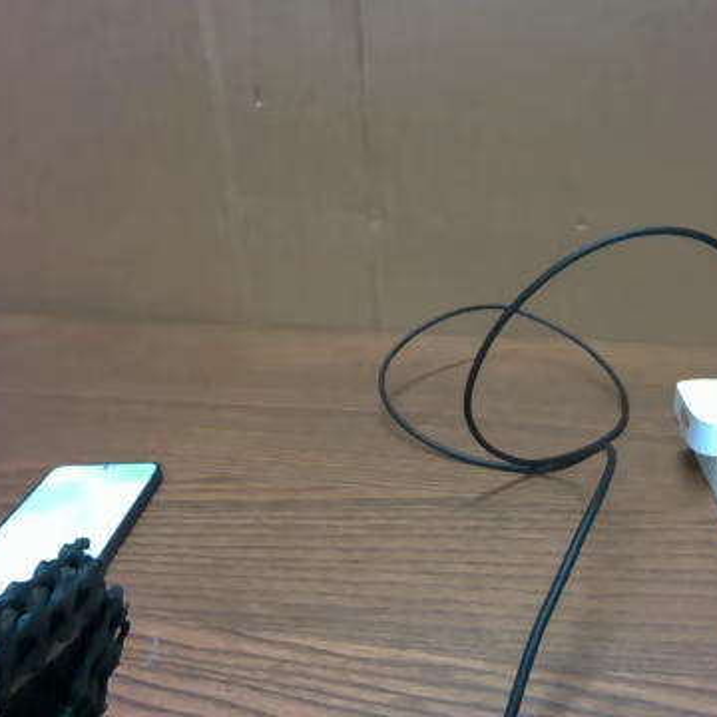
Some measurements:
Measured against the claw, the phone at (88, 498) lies left.
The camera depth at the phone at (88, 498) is 40.0 cm.
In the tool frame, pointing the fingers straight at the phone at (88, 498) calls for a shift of 22.6 cm left and 17.6 cm down.
